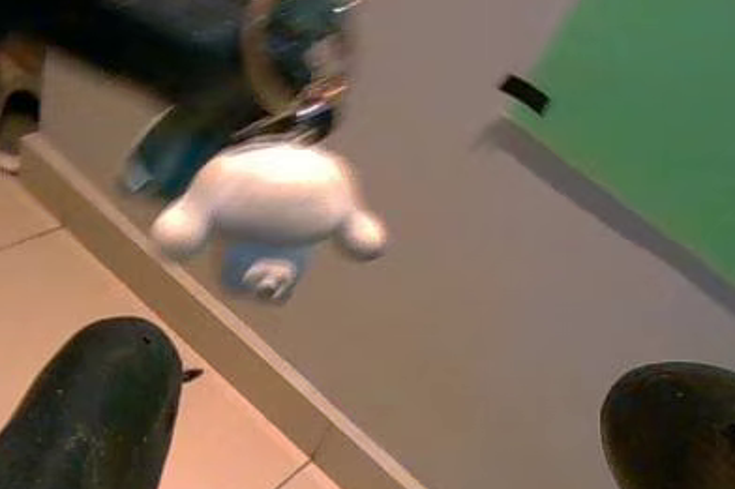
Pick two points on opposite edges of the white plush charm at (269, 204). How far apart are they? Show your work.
Actual size ≈ 2.3 cm
Edge pixels: (269, 143), (269, 246)
Size in the image = 246 − 143 = 103 px
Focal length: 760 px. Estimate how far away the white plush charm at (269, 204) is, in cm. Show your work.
Distance from the camera = focal length × actual size ÷ size in the image = 760 × 2.3 ÷ 103 = 17.0 cm
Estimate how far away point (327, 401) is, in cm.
100.4
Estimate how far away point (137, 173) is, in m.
0.187
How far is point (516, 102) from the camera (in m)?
0.673
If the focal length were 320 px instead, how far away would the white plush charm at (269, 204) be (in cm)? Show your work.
Distance from the camera = focal length × actual size ÷ size in the image = 320 × 2.3 ÷ 103 = 7.1 cm
